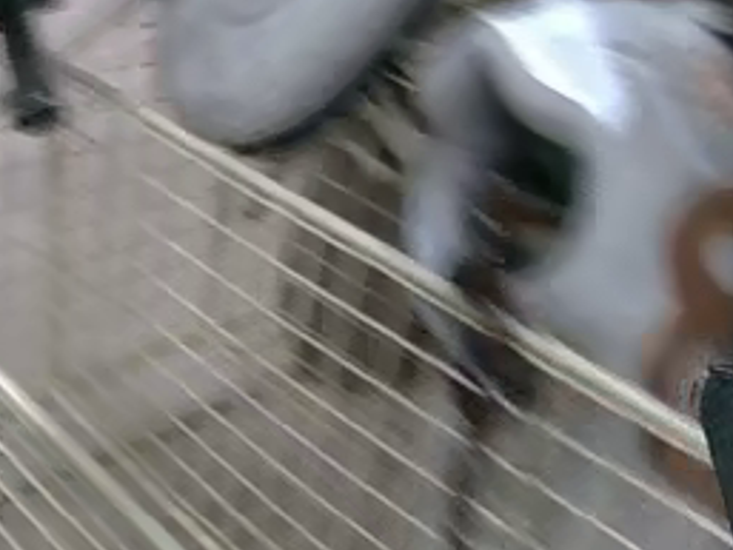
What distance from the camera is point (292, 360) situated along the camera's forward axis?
0.399 metres

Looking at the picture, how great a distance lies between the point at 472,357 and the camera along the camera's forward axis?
0.732 feet

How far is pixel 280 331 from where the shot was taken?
39.9 centimetres

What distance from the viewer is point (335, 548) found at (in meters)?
0.332

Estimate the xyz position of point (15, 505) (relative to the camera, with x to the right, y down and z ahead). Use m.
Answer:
(-0.105, 0.070, 0.321)

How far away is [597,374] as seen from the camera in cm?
20.2

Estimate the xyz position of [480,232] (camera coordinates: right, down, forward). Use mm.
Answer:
(21, -8, 216)

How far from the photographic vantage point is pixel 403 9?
0.818 ft

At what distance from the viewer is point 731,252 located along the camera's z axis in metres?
0.208

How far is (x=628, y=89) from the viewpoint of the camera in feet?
0.654

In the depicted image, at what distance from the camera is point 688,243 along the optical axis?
0.203 metres

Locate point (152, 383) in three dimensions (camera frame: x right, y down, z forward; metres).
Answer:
(-0.074, 0.037, 0.374)
